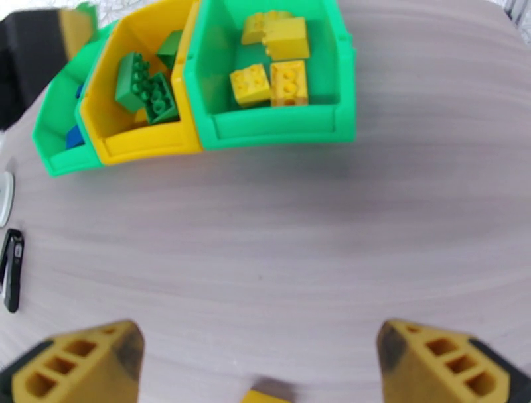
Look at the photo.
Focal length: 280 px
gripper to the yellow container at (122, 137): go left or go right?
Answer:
From what I can see, left.
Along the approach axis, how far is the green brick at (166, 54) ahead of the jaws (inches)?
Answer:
Still 9.5 inches.
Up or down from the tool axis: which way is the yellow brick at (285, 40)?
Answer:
You'd move up.
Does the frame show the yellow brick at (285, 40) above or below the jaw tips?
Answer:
The yellow brick at (285, 40) appears above the jaw tips in the frame.
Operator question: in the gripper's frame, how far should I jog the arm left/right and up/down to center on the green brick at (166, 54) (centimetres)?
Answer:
Shift 10.6 centimetres left and 11.1 centimetres up.
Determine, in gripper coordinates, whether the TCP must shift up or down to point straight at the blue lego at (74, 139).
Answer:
Move the gripper up.
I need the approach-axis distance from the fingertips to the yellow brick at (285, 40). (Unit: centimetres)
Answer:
The yellow brick at (285, 40) is 20.7 centimetres ahead.
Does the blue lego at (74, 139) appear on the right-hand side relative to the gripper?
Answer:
Nope.
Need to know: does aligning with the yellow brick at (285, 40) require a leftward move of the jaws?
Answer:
Nope.
